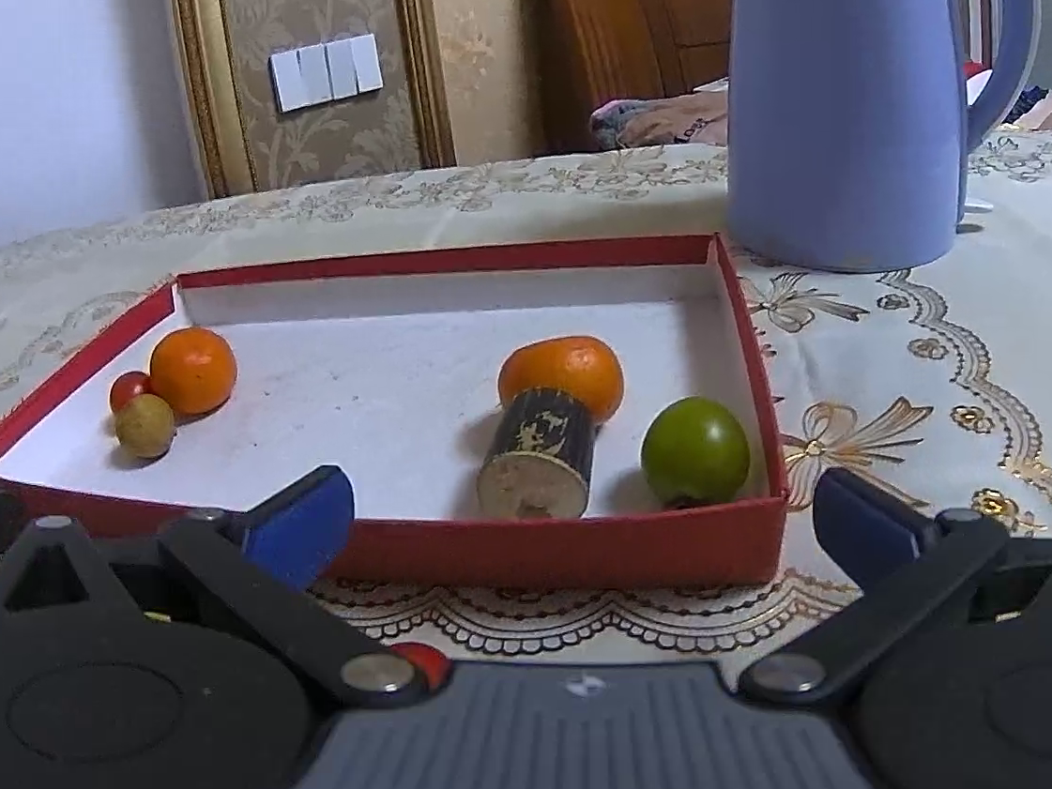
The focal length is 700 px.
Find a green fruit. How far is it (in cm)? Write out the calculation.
Pixel: (693, 454)
Endpoints: (641, 451), (750, 451)
Size in the image = 750 - 641 = 109 px
Actual size ≈ 3.4 cm
Depth = focal length × actual size / size in the image = 700 × 3.4 / 109 = 21.8 cm
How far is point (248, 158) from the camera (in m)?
0.939
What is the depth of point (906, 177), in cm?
35.5
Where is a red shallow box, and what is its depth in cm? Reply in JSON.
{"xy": [370, 361], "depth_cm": 32.8}
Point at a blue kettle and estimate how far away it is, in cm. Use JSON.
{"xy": [855, 128], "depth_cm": 34.9}
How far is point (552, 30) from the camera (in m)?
1.260
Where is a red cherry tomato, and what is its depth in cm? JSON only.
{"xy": [135, 382], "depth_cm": 28.5}
